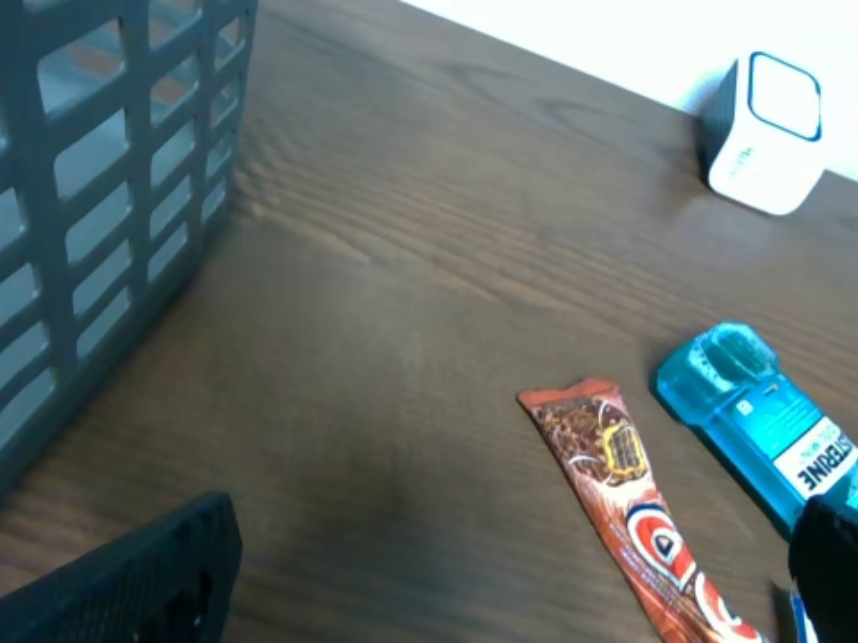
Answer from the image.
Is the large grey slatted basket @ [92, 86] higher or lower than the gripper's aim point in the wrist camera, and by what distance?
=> Up by 63mm
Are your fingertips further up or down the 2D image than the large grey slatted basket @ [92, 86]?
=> Down
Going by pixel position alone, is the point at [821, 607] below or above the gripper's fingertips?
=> Below
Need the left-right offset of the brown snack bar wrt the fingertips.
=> Right by 33mm
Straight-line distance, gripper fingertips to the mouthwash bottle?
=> 228mm
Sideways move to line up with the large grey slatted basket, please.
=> Left by 93mm
